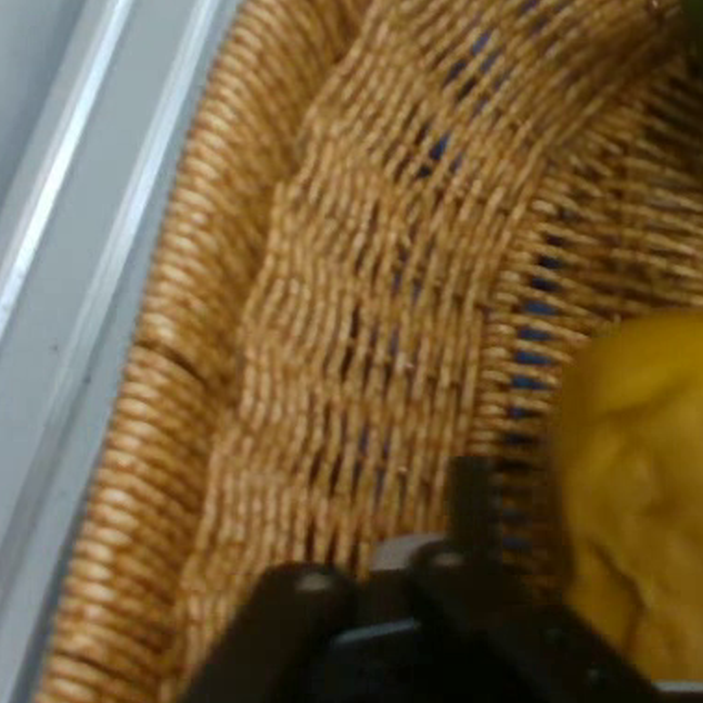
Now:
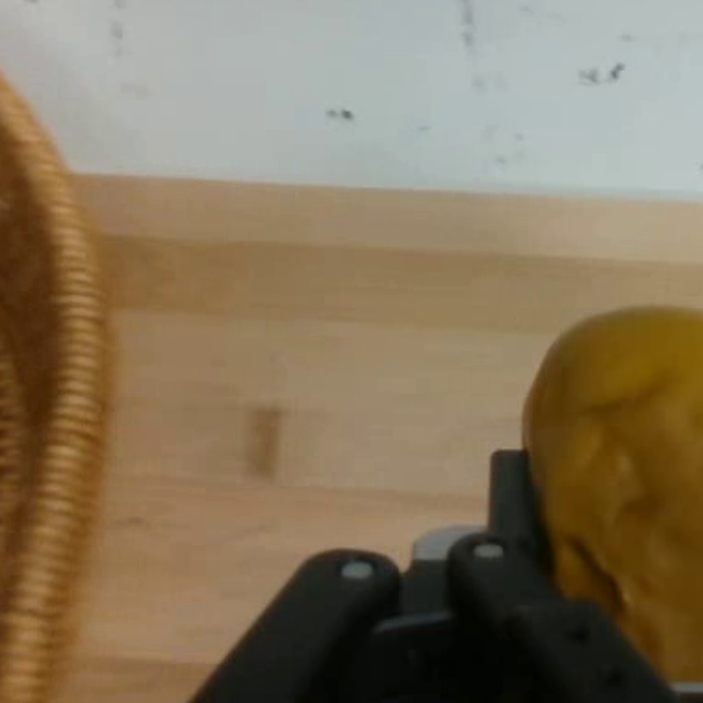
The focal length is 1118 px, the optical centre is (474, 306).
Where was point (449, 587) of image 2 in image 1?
on the gripper
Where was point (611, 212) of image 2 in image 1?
out of view
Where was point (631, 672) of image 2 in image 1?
on the gripper
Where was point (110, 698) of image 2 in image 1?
out of view
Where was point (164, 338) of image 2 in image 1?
out of view
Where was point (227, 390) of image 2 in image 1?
out of view
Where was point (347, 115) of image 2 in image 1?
out of view
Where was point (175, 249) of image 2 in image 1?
out of view
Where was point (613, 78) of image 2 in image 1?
out of view
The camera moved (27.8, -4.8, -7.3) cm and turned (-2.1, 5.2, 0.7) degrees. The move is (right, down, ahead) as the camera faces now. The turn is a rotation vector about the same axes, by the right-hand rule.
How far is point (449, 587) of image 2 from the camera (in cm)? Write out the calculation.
Match in image 1: it moves with the camera, so can't triangulate
Depth by eye ≈ 13.4 cm
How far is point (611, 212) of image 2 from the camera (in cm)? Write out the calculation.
Match in image 1: out of view, so can't triangulate
Depth by eye ≈ 32.6 cm
